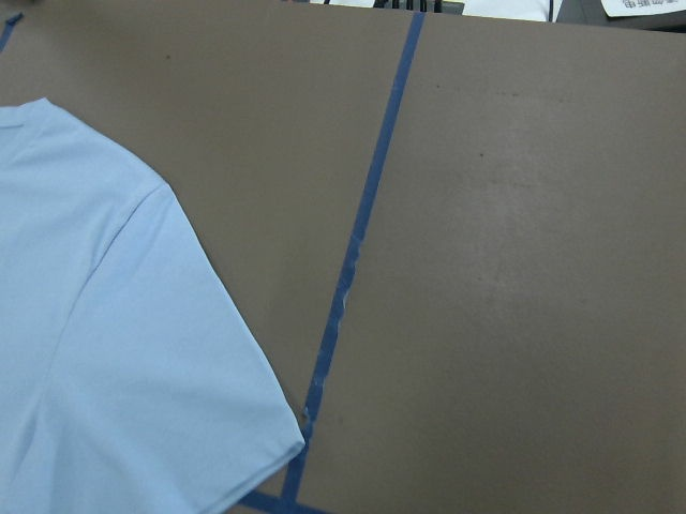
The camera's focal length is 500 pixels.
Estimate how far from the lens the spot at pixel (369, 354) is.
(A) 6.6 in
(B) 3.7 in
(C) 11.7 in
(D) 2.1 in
C
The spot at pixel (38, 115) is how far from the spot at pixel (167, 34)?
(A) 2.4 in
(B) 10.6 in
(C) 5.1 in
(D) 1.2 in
C
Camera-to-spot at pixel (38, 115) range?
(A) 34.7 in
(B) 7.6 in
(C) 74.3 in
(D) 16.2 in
D
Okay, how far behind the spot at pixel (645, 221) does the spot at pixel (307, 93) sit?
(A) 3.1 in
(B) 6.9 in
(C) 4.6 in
A
